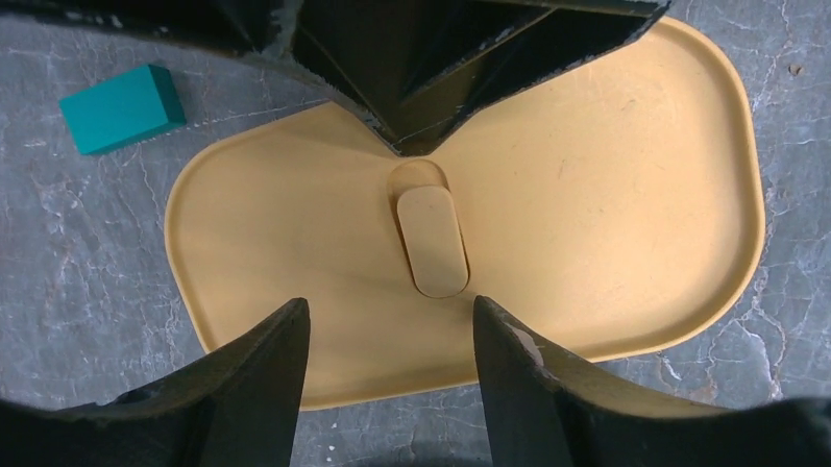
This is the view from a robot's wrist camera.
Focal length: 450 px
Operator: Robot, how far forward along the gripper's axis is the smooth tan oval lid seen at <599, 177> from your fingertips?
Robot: 0.9 inches
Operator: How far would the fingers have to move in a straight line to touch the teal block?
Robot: 5.7 inches
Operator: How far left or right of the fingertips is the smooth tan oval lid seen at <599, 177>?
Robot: 2.5 inches to the right
